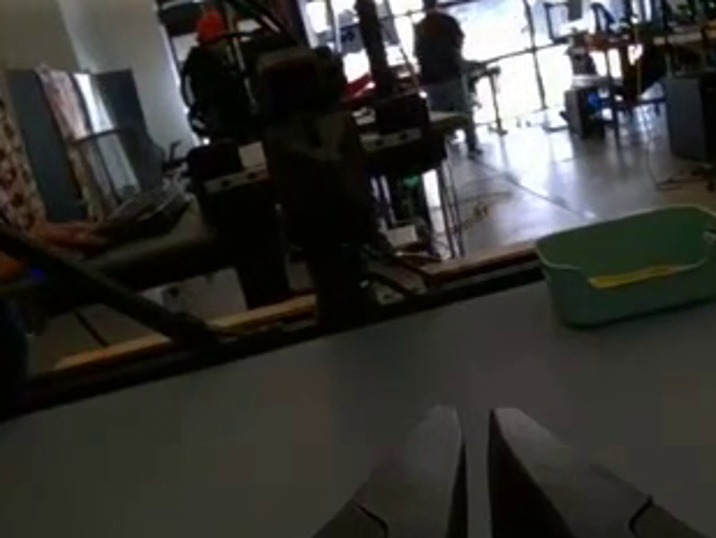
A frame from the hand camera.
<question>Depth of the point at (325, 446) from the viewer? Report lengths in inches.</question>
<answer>21</answer>
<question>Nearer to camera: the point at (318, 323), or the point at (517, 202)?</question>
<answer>point at (318, 323)</answer>
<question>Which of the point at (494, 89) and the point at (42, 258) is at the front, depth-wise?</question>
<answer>point at (42, 258)</answer>
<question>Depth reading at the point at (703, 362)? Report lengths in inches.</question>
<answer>20</answer>
